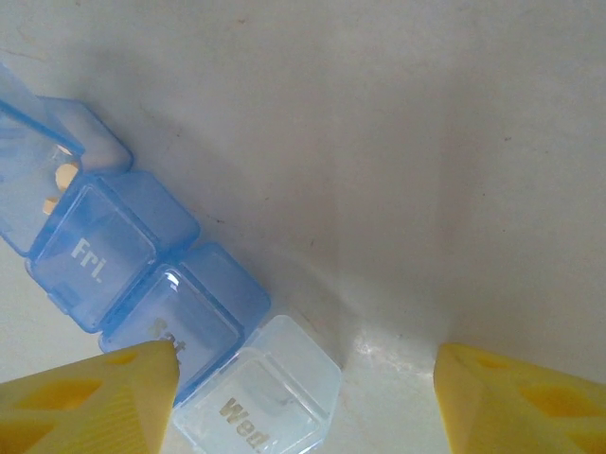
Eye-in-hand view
Q1. Can the camera see the blue containers right now? Return a boolean.
A1. true

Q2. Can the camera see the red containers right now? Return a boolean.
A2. false

